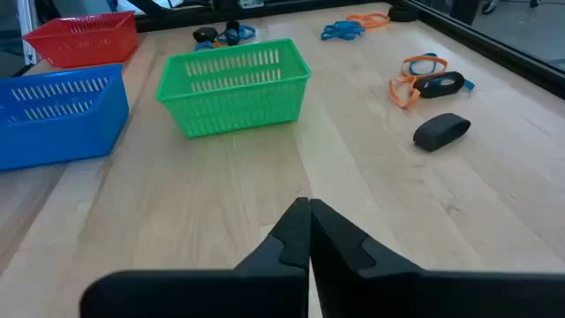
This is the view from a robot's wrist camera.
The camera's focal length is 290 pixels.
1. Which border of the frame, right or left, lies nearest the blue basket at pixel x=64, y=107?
left
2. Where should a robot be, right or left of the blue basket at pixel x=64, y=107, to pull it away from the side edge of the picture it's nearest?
right
